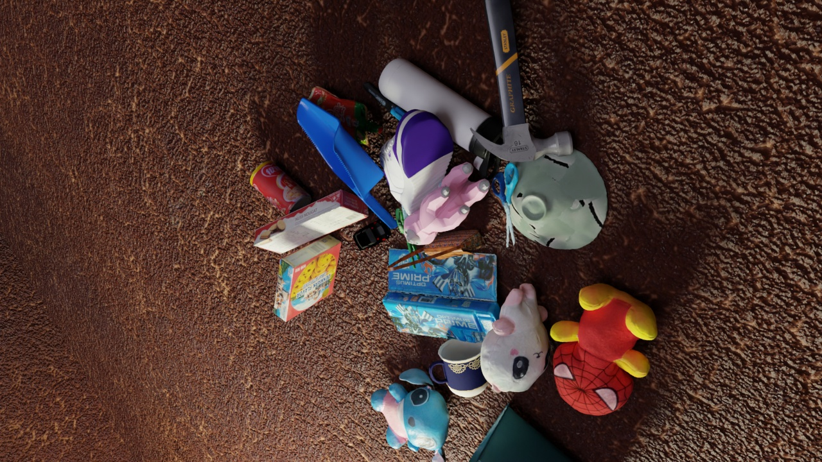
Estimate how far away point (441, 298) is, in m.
1.048
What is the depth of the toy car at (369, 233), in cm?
114.1
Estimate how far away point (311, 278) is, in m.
1.196
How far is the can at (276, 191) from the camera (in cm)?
123.0
